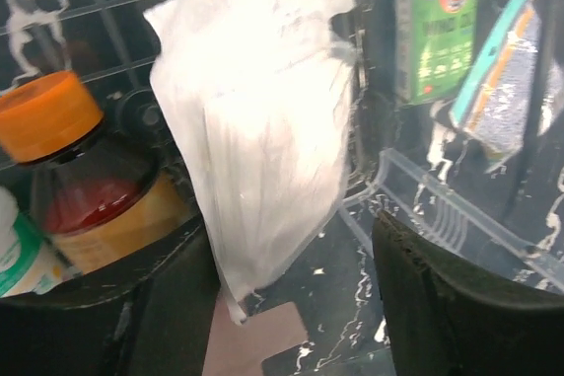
- Suppose the photo fades out column by column, beginning on the left. Is the white bottle at (28, 266) gone before the middle of the picture?
= yes
- Would a sideways shift to the camera's right take the gripper away from or toward the orange cap at (51, 111)?
= away from
